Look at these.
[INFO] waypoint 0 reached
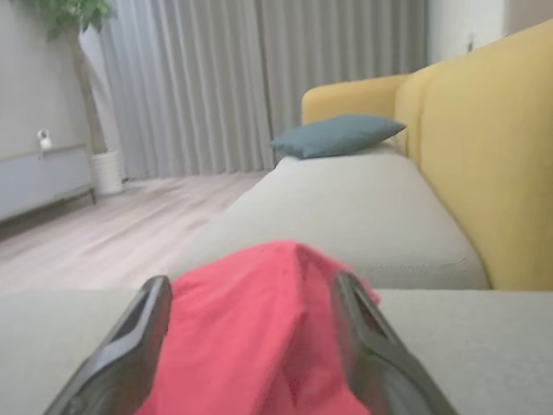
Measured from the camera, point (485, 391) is 0.28 metres away.
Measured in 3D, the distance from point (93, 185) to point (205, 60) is 1.59 metres.
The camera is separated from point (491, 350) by 0.32 metres.
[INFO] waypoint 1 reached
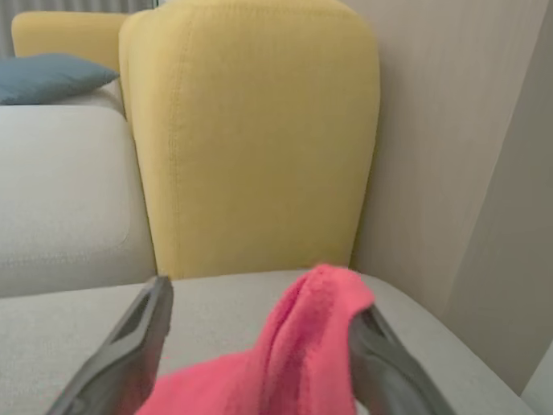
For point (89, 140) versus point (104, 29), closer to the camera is point (89, 140).
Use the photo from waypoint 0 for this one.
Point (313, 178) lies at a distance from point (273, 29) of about 2.84 metres.
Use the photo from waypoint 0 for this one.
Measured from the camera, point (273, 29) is 3.68 metres away.
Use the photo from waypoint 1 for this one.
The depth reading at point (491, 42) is 0.43 metres.
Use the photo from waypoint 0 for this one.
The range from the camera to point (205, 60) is 3.84 metres.
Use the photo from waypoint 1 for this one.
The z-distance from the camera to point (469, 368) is 0.36 metres.
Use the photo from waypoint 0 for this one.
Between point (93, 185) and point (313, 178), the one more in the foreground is point (313, 178).
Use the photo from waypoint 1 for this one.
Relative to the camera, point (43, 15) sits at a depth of 2.39 metres.
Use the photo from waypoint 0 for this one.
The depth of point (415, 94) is 1.69 metres.
